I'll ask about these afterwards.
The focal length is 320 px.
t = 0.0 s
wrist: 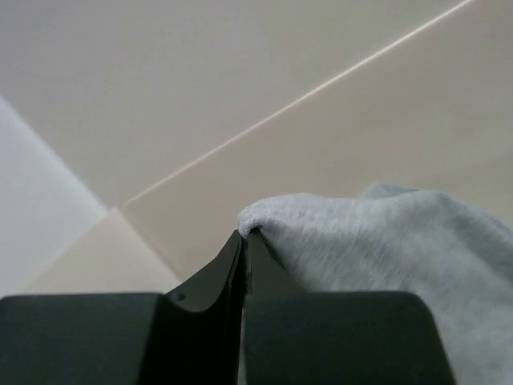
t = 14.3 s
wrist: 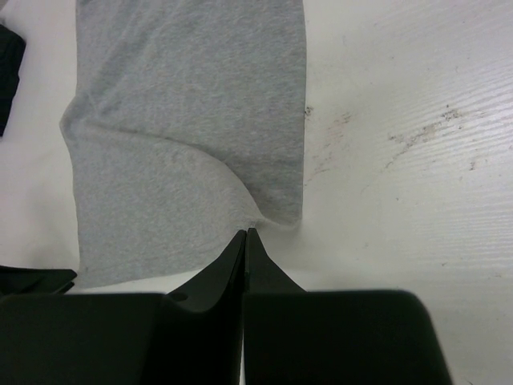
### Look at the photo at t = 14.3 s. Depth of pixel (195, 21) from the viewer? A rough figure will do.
319 millimeters.

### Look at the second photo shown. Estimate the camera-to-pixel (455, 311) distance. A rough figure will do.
187 millimeters.

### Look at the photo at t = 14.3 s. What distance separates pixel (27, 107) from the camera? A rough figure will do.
538 millimeters.

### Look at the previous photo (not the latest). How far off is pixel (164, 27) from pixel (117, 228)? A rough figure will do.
569 millimeters.

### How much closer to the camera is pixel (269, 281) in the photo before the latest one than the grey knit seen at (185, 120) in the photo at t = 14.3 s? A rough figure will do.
234 millimeters.

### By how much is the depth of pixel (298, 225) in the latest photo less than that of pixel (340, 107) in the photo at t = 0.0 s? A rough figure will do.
299 millimeters.

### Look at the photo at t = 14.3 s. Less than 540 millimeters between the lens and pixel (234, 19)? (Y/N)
Y.

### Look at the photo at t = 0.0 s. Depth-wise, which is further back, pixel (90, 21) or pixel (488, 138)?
Pixel (90, 21).

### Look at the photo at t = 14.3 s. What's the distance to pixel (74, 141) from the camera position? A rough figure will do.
442 millimeters.

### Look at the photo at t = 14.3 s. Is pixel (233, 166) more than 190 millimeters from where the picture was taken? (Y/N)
Y.

